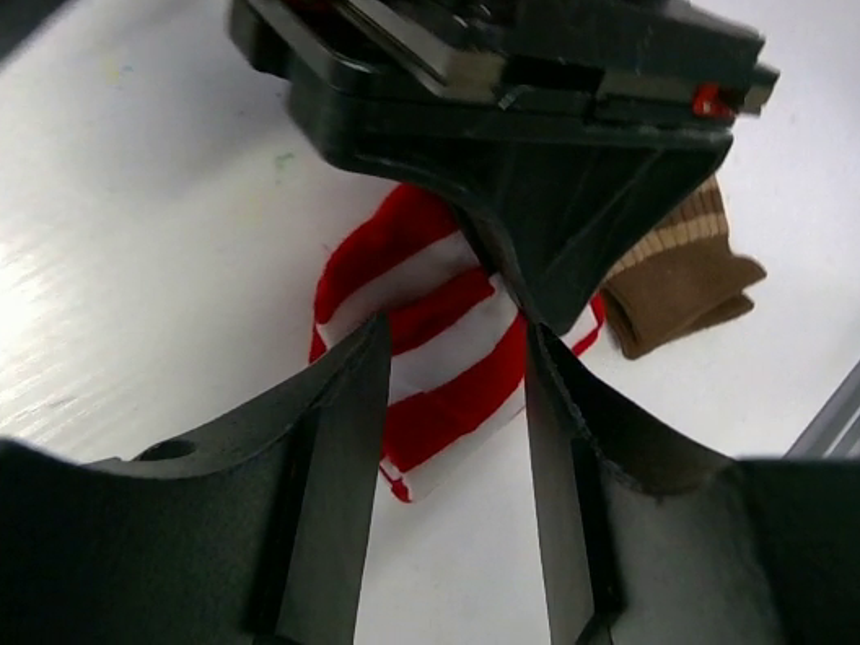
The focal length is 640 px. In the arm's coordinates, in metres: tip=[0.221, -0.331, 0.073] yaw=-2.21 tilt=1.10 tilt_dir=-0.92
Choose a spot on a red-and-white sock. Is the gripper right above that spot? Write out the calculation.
Red-and-white sock: at (409, 266)
Going straight down, the gripper lands at: (413, 336)
Gap right in the image ≈ 0.000 m
Gap up in the image ≈ 0.020 m
Image right, in the arm's axes = (cos(yaw), sin(yaw)) = (cos(-2.21), sin(-2.21)) = (-0.597, -0.803)
Image up, in the arm's axes = (-sin(yaw), cos(yaw)) = (0.803, -0.597)
Move = gap right × image right + gap up × image up = 0.000 × (-0.597, -0.803) + 0.020 × (0.803, -0.597) = (0.016, -0.012) m
Target = tip + move = (0.221, -0.331) + (0.016, -0.012) = (0.237, -0.343) m
Distance to move = √(0.016² + (-0.012)²) = 0.02000 m
Lined up (within 0.02 m)? 0.02000 ≥ 0.02, so no
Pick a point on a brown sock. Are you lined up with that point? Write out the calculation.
Brown sock: at (681, 282)
Going straight down, the gripper lands at: (413, 336)
Gap right in the image ≈ 0.116 m
Gap up in the image ≈ 0.024 m
Image right, in the arm's axes = (cos(yaw), sin(yaw)) = (cos(-2.21), sin(-2.21)) = (-0.597, -0.803)
Image up, in the arm's axes = (-sin(yaw), cos(yaw)) = (0.803, -0.597)
Move = gap right × image right + gap up × image up = 0.116 × (-0.597, -0.803) + 0.024 × (0.803, -0.597) = (-0.050, -0.107) m
Target = tip + move = (0.221, -0.331) + (-0.050, -0.107) = (0.171, -0.438) m
Distance to move = √((-0.050)² + (-0.107)²) = 0.118 m
Lined up (within 0.02 m)? 0.118 ≥ 0.02, so no
